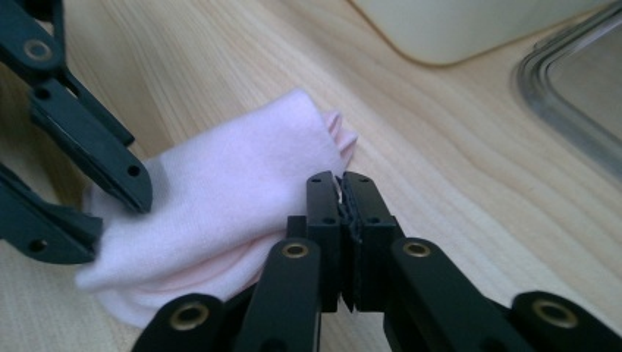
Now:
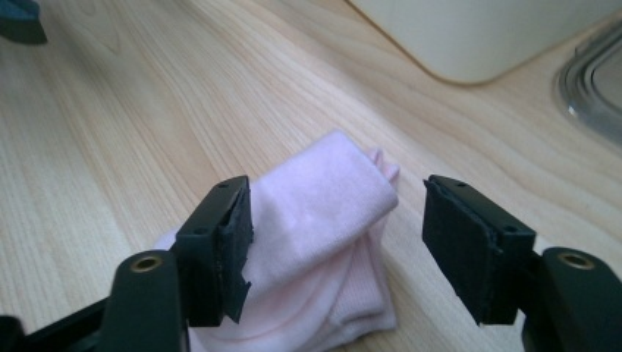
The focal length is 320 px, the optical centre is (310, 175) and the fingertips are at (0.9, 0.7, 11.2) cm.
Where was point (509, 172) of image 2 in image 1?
[463, 151]
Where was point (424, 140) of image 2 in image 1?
[385, 112]
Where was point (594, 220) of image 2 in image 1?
[536, 201]
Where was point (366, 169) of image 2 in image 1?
[320, 134]
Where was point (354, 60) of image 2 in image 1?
[323, 30]
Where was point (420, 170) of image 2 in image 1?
[377, 140]
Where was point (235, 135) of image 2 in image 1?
[190, 88]
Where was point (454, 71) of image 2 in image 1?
[420, 49]
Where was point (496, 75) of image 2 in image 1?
[460, 59]
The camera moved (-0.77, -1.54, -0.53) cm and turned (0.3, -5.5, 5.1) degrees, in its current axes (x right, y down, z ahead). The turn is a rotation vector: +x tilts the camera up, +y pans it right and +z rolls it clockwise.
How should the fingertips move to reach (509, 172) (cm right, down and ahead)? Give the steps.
In image 1: (463, 151)
Lens distortion: small
Corrected for the turn = (463, 151) rotated by (-0.3, 5.5, -5.1) degrees = (500, 136)
Shift in y = 136 - 172 = -36 px
Pixels from centre = 136 - 175 = -39 px
Depth = (focal length × move down - pixels from centre × move ahead) / shift = (320 × (-1.54) - (-39) × (-0.53)) / (-36) = (-492.8 - 20.67) / (-36) = -513.47 / (-36) = 14.3 cm
Right of the camera = (x - centre x) × depth / focal length = (509 - 310) × 14.3 / 320 = 8.9 cm
Down from the camera = (y - centre y) × depth / focal length = (172 - 175) × 14.3 / 320 = -0.1 cm
Offset = (right, down, depth) - fingertips = (8.9, -0.1, 14.3) - (0.9, 0.7, 11.2) = (8.0, -0.8, 3.1) cm
Would closing now pinch that exact spot? no
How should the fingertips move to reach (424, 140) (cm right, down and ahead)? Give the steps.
In image 1: (385, 112)
Lens distortion: small
Corrected for the turn = (385, 112) rotated by (-0.3, 5.5, -5.1) degrees = (412, 104)
Shift in y = 104 - 140 = -36 px
Pixels from centre = 104 - 175 = -71 px
Depth = (focal length × move down - pixels from centre × move ahead) / shift = (320 × (-1.54) - (-71) × (-0.53)) / (-36) = (-492.8 - 37.63) / (-36) = -530.43 / (-36) = 14.7 cm
Right of the camera = (x - centre x) × depth / focal length = (424 - 310) × 14.7 / 320 = 5.2 cm
Down from the camera = (y - centre y) × depth / focal length = (140 - 175) × 14.7 / 320 = -1.6 cm
Offset = (right, down, depth) - fingertips = (5.2, -1.6, 14.7) - (0.9, 0.7, 11.2) = (4.3, -2.3, 3.5) cm
Would closing now pinch that exact spot? no
